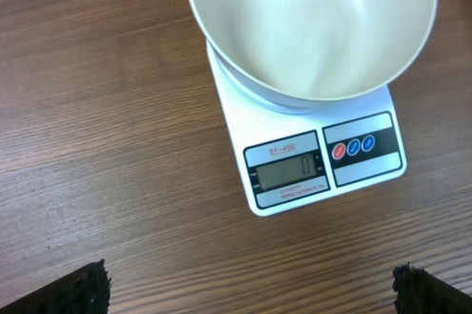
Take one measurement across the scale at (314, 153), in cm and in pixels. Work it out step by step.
Actual span ≈ 15.0 cm
Edges: (229, 132), (388, 89)
Span in pixels = sqrt((388 - 229)^2 + (132 - 89)^2) = 165 px
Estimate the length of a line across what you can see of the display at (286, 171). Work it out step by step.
Actual span ≈ 5.1 cm
Edges: (259, 179), (314, 164)
Span in pixels = sqrt((314 - 259)^2 + (179 - 164)^2) = 57 px
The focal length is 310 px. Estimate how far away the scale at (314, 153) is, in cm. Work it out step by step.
Depth = focal length * actual span / span in pixels = 310 * 15.0 / 165 = 28.2 cm
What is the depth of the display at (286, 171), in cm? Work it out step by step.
Depth = focal length * actual span / span in pixels = 310 * 5.1 / 57 = 27.7 cm
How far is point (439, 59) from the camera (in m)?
0.318
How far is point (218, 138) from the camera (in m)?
0.286
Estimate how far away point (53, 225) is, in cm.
26.5
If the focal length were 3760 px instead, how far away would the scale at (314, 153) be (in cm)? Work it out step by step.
Depth = focal length * actual span / span in pixels = 3760 * 15.0 / 165 = 341.8 cm
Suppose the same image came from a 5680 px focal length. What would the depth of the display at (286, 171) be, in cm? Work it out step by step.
Depth = focal length * actual span / span in pixels = 5680 * 5.1 / 57 = 508.2 cm
